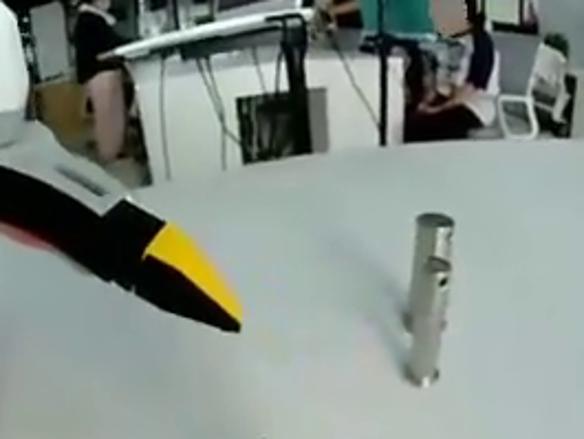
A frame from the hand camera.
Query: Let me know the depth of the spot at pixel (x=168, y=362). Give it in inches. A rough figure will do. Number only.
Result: 9
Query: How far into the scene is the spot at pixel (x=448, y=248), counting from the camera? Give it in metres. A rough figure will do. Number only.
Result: 0.23
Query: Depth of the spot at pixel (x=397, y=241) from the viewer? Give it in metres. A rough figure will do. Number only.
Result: 0.35
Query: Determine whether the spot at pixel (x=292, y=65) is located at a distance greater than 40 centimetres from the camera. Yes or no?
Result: Yes.
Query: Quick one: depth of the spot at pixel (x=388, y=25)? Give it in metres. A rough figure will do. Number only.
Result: 1.72
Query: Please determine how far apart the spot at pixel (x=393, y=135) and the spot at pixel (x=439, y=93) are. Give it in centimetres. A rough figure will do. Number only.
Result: 33
